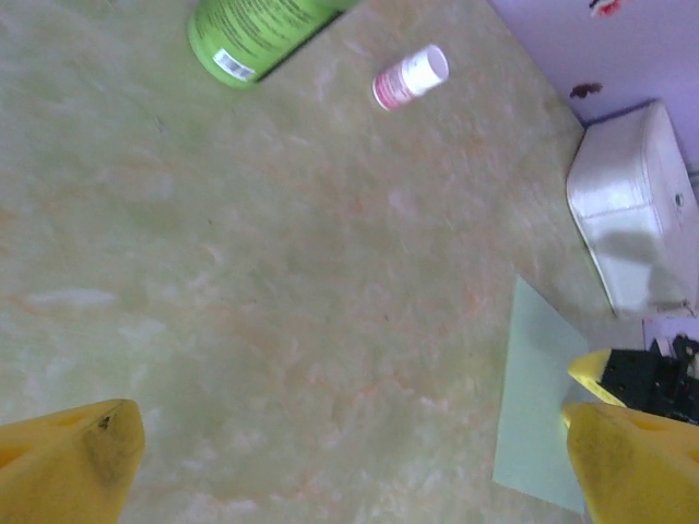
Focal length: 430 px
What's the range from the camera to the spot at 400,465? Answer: 11.2 inches
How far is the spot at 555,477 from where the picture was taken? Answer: 17.0 inches
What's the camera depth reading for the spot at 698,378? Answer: 14.3 inches
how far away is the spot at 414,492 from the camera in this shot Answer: 11.4 inches
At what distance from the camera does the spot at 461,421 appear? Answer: 13.3 inches
